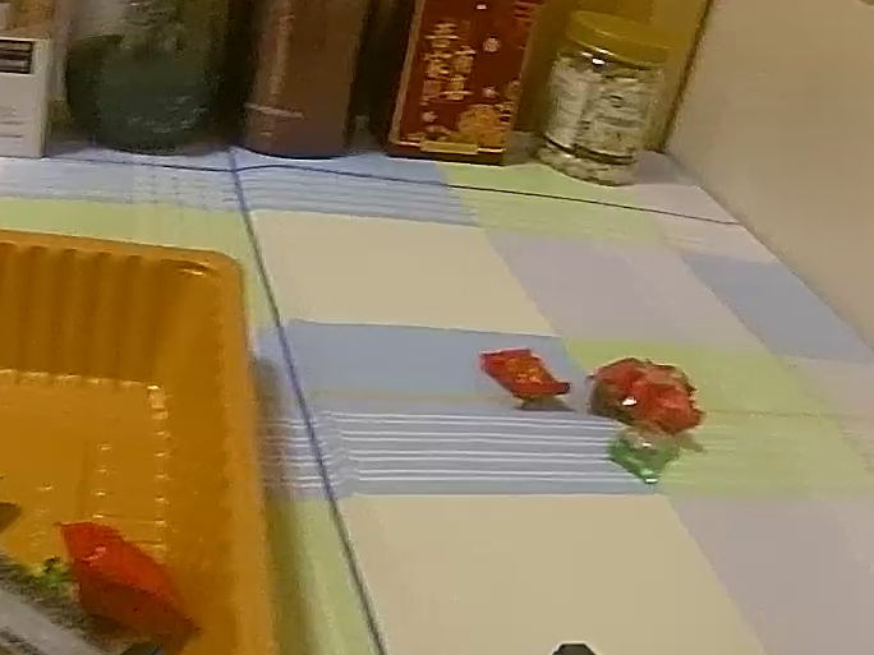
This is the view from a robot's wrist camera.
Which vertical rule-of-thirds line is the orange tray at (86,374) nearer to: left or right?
left

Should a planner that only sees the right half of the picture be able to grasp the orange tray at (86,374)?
no

